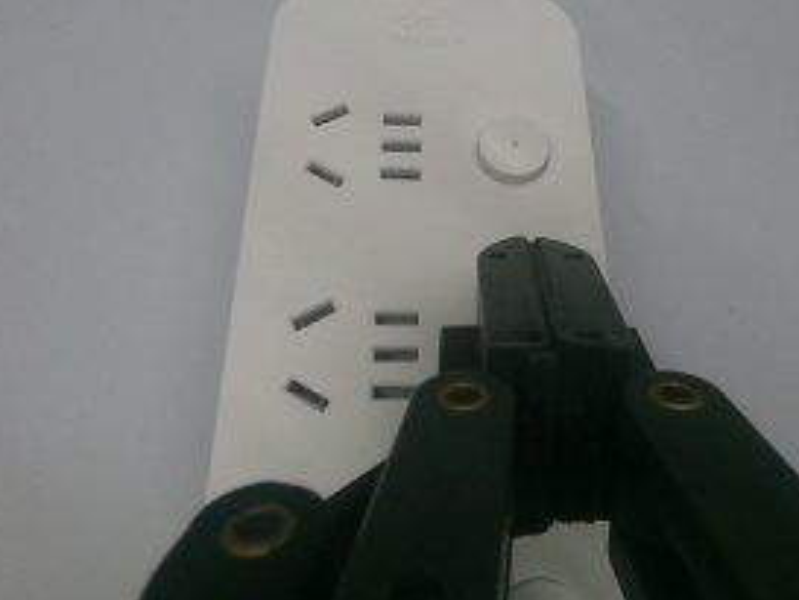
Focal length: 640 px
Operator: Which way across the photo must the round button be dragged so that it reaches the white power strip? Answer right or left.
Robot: left
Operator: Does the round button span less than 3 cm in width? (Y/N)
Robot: Y
